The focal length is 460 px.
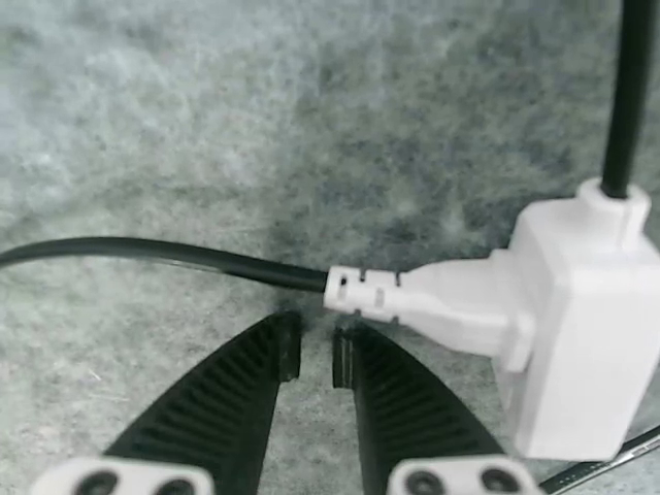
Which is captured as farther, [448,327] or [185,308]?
[185,308]

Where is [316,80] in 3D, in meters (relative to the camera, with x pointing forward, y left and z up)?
(0.084, 0.004, 0.030)

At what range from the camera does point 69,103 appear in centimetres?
8.9

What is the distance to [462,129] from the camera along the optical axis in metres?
0.087

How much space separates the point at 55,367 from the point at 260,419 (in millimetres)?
76

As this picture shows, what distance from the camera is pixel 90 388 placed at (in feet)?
0.449

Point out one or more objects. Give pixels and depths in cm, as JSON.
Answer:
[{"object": "white seated plug", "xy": [413, 299], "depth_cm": 8.9}]

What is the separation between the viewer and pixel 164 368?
0.427 feet

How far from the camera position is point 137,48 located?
0.082 metres

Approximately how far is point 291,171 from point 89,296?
64 mm

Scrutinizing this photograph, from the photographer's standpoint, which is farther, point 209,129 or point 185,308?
point 185,308

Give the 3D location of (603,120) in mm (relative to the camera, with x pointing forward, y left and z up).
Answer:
(85, -48, 23)

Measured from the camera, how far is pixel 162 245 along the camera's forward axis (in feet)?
0.343

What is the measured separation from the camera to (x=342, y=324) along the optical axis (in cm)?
11.7

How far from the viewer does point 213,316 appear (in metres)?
0.118

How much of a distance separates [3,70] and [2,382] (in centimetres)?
9.8
